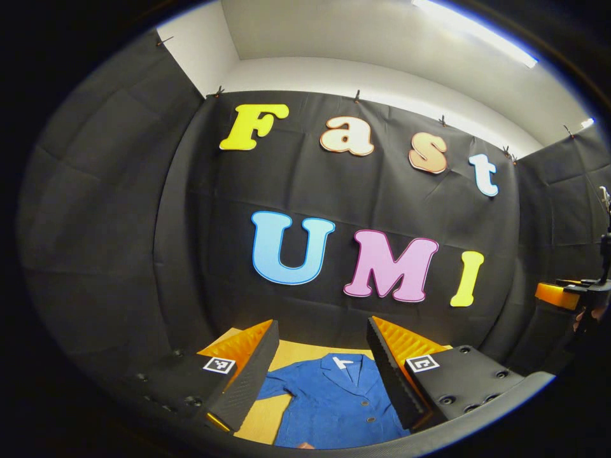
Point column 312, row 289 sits 0.77 m from the camera.
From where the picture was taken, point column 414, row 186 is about 0.74 m away.
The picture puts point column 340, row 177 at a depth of 0.78 m.
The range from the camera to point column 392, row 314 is 0.72 m.
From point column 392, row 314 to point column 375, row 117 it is 1.01 m.
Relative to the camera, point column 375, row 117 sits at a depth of 0.79 m.
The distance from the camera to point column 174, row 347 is 0.73 m.
